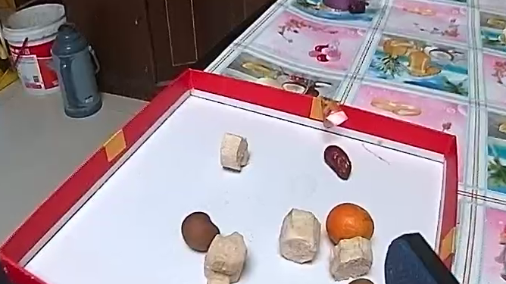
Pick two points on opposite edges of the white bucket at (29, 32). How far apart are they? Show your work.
True size: about 40.1 cm
Edge pixels: (33, 5), (33, 94)
Size in the image = 94 - 5 = 89 px
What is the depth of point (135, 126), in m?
0.387
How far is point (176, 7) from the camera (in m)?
1.707
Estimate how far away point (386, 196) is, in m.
0.332
